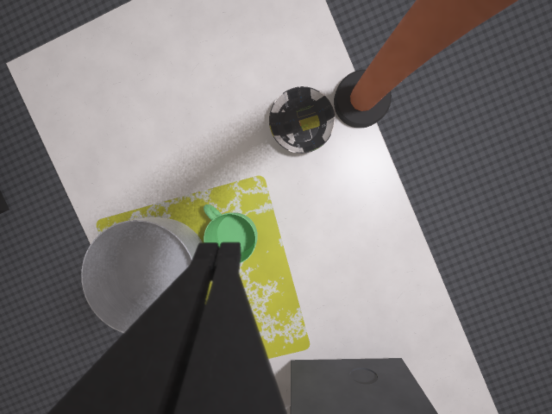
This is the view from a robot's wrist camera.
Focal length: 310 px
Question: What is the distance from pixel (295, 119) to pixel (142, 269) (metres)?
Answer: 0.373

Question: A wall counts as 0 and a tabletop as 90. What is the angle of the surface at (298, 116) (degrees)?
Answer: 90

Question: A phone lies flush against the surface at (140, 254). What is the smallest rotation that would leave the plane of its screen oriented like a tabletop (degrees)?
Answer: 0

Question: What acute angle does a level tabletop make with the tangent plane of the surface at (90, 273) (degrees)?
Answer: 90

